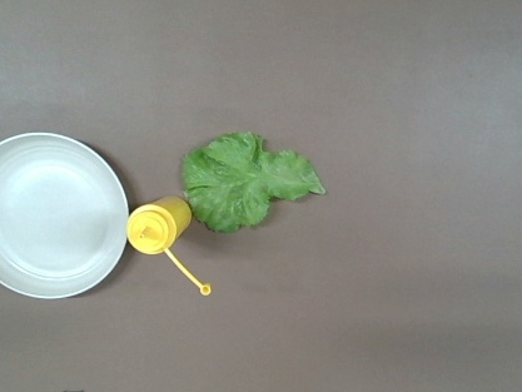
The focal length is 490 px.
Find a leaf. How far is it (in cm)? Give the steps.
Location: (230, 177)
Edges: (191, 202), (295, 154)
Size in pixels = sqrt((295 - 191)**2 + (202 - 154)**2) = 115 px
Actual size ~ 14.0 cm
Depth = focal length * actual size / size in pixels = 490 * 14.0 / 115 = 59.7 cm
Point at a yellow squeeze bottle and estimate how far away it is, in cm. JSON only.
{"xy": [155, 224], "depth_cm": 45.0}
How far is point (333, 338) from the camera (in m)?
0.629
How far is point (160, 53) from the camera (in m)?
0.571
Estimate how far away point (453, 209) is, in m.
0.607
